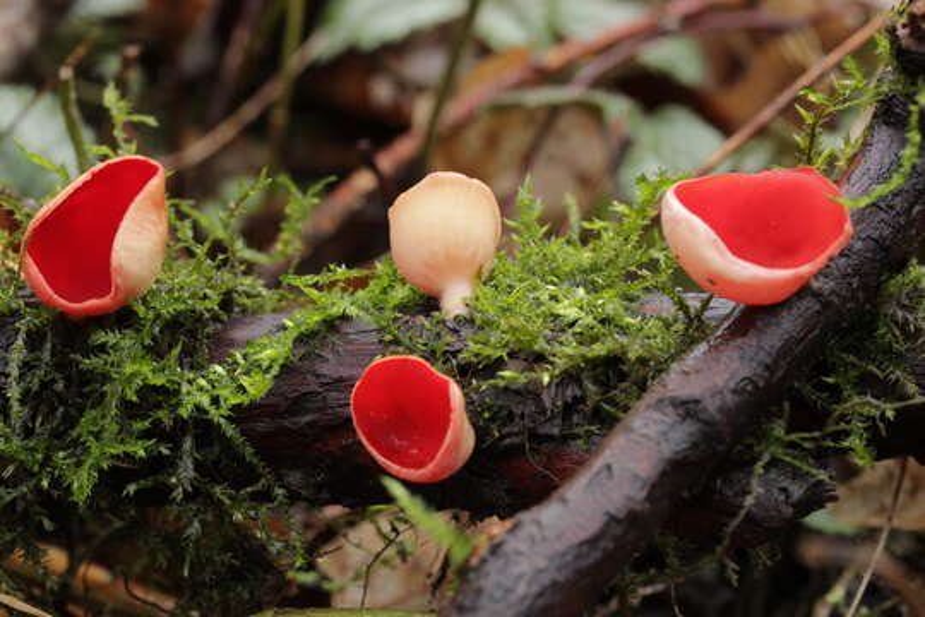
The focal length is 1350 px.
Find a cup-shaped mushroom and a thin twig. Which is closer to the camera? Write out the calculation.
Cup-shaped mushroom: pixel (754, 232), depth ~ 22.2 cm
Thin twig: pixel (793, 93), depth ~ 30.1 cm
Compare the depths: 22.2 < 30.1
Closer to the camera: cup-shaped mushroom
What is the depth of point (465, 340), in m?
0.228
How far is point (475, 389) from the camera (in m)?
0.223
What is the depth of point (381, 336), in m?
0.232
